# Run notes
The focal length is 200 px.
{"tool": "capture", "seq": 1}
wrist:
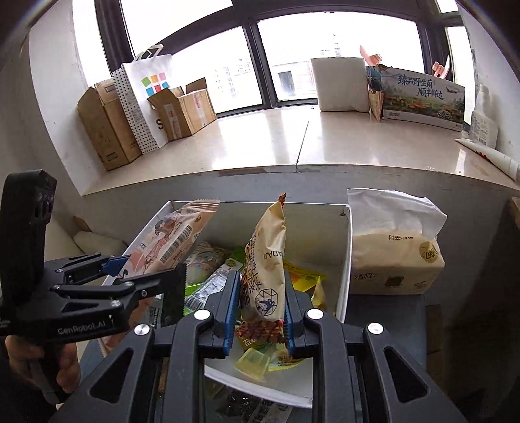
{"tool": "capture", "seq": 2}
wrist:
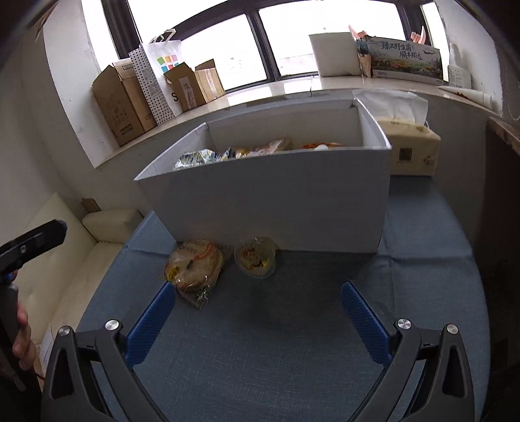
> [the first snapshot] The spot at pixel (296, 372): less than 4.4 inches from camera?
No
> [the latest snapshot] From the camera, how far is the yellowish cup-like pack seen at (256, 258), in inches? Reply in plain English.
About 7.9 inches.
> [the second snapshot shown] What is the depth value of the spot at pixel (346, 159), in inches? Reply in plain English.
I'd say 5.1 inches.
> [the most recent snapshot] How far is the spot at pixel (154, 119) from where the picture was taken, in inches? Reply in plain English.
About 28.0 inches from the camera.
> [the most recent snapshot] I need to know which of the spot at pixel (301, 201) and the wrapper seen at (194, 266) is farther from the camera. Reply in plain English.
The wrapper seen at (194, 266) is the more distant one.
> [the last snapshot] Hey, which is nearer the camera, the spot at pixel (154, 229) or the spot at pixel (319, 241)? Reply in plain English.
I'd say the spot at pixel (319, 241).
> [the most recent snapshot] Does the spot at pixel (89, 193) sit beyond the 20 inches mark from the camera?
Yes
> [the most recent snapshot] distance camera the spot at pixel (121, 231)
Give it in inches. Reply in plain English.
The spot at pixel (121, 231) sits about 30.4 inches away.
